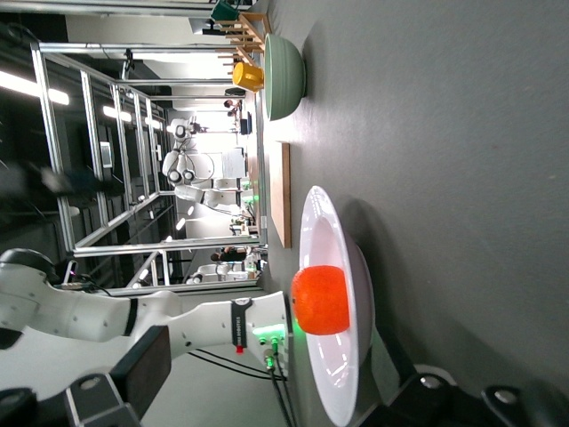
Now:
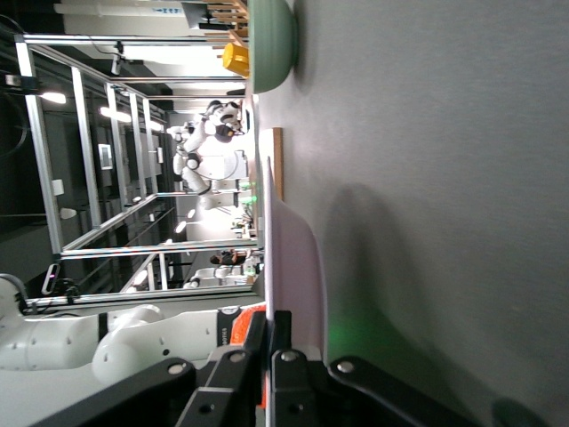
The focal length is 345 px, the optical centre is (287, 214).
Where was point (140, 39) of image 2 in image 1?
[147, 47]
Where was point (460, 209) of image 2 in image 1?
[407, 228]
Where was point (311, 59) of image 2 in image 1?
[318, 101]
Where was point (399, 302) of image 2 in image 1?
[379, 282]
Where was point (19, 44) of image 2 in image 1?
[34, 52]
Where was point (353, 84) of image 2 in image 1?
[350, 135]
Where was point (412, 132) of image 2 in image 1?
[385, 181]
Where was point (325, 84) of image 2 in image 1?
[330, 127]
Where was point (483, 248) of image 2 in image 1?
[416, 250]
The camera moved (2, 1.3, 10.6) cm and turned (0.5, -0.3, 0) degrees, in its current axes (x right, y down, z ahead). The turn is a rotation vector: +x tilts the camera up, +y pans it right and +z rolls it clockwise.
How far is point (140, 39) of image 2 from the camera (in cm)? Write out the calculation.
Match in image 1: (147, 47)
Lens distortion: small
Without the rotation = (147, 47) rotated by (-0.5, 0.3, 0) degrees = (150, 51)
Shift in y = 51 - 39 = 12 px
Pixels from centre = 51 - 214 = -163 px
Depth = (focal length × move down - pixels from centre × move ahead) / shift = (345 × 1.3 - (-163) × 10.6) / 12 = (448.5 - (-1727.8)) / 12 = 2176.3 / 12 = 181.4 cm
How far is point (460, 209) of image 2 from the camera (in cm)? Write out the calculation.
Match in image 1: (407, 228)
Lens distortion: small
Without the rotation = (407, 228) rotated by (-0.5, 0.3, 0) degrees = (409, 231)
Shift in x = 409 - 460 = -51 px
Pixels from centre = 409 - 287 = 122 px
Depth = (focal length × move right - pixels from centre × move ahead) / shift = (345 × 2 - 122 × 10.6) / (-51) = (690 - 1293.2) / (-51) = -603.2 / (-51) = 11.8 cm
